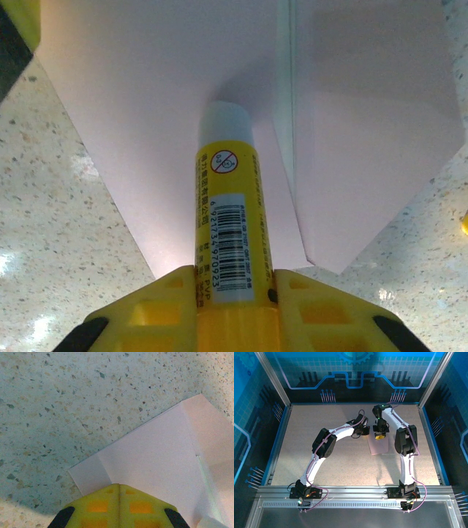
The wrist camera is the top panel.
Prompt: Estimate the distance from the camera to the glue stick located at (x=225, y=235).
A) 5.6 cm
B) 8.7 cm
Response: B

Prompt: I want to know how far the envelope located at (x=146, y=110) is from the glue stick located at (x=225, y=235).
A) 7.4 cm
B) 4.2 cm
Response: A

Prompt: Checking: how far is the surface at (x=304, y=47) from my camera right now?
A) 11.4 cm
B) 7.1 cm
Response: A

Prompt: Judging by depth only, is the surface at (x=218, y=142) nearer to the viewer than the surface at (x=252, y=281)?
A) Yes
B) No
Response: B

